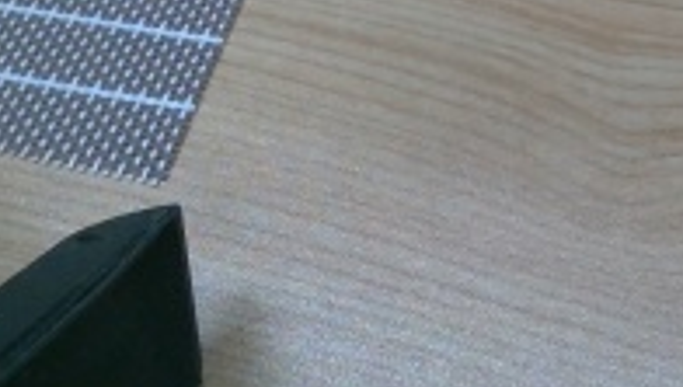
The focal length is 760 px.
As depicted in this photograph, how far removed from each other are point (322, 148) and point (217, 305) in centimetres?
2.7

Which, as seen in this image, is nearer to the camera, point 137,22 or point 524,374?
point 524,374

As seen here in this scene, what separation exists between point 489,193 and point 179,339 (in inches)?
1.82

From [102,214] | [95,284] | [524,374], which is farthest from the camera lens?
[102,214]

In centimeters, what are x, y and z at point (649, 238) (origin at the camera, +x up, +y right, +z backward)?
(-0.6, 4.3, -9.9)

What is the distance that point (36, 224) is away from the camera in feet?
0.384

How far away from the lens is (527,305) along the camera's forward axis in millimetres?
99

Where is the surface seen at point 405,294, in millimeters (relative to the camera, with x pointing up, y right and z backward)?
(-14, 9, -103)

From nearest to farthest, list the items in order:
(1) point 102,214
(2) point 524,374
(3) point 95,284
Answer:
(3) point 95,284, (2) point 524,374, (1) point 102,214

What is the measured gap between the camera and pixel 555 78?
0.370 feet

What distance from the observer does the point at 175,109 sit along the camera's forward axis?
0.121m

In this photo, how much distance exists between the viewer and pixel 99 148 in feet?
0.396

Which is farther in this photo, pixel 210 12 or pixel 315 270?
pixel 210 12

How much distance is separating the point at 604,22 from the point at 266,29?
0.054 m

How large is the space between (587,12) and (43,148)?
8.6 cm

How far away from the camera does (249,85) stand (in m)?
0.122

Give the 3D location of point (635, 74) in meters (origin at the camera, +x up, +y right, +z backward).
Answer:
(0.018, 0.045, -0.111)

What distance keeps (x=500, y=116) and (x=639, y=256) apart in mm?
29

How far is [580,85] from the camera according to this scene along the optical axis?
0.367 feet

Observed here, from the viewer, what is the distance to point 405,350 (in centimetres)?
9.9

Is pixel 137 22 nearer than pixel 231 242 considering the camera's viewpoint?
No

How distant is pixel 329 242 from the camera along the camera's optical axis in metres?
0.108
